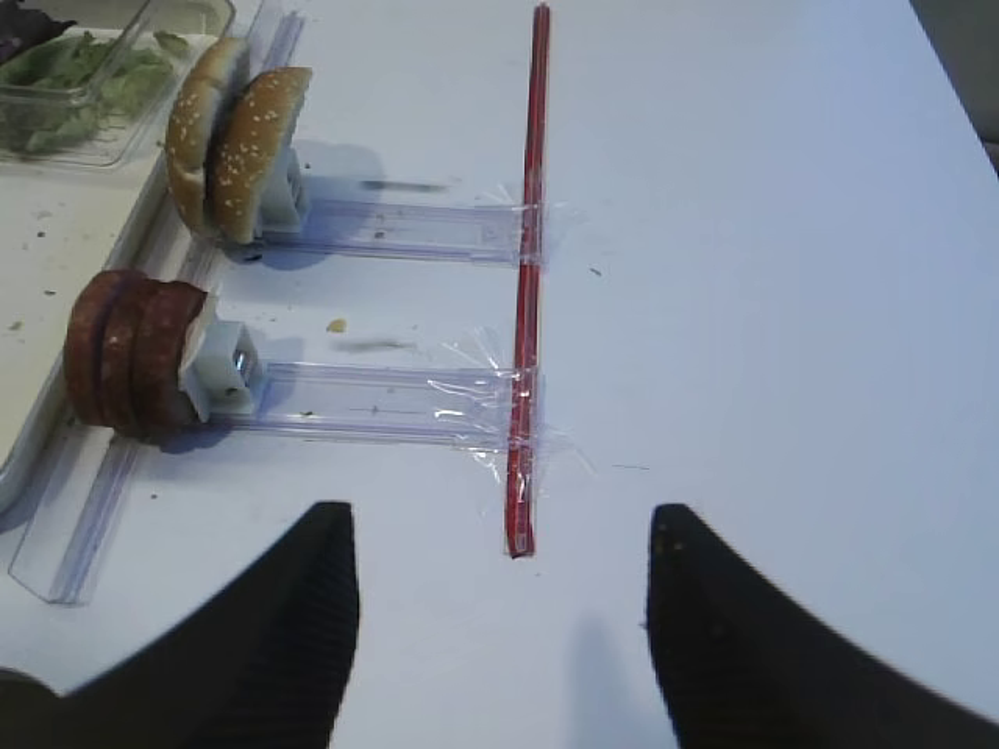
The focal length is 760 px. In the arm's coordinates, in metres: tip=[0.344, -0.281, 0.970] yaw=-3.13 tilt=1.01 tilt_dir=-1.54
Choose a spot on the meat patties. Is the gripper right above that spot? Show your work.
Meat patties: pixel (133, 351)
Spot straight below the gripper: (505, 723)
Error right in the image ≈ -0.138 m
Error up in the image ≈ 0.115 m
Image right, in the arm's axes = (cos(yaw), sin(yaw)) = (cos(-3.13), sin(-3.13)) = (-1.000, -0.012)
Image up, in the arm's axes = (-sin(yaw), cos(yaw)) = (0.012, -1.000)
Move = error right × image right + error up × image up = -0.138 × (-1.000, -0.012) + 0.115 × (0.012, -1.000) = (0.139, -0.113) m
Goal = tip + move = (0.344, -0.281) + (0.139, -0.113) = (0.483, -0.394) m
Distance to move = √(0.139² + (-0.113)²) = 0.179 m
Lined up (within 0.02 m)? 0.179 ≥ 0.02, so no
